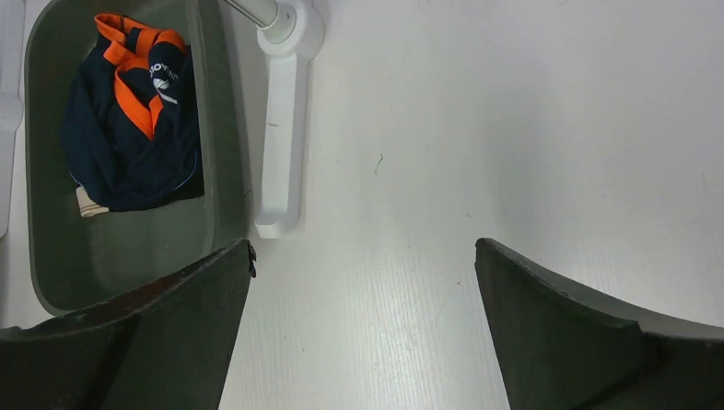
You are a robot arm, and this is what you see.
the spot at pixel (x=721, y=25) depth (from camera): 9.4 in.
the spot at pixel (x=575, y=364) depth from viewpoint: 3.1 in.
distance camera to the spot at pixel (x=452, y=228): 11.6 in.
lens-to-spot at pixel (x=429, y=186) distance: 12.0 in.
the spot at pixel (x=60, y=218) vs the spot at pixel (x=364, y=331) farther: The spot at pixel (x=60, y=218).
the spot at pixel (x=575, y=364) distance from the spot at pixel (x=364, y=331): 9.9 in.
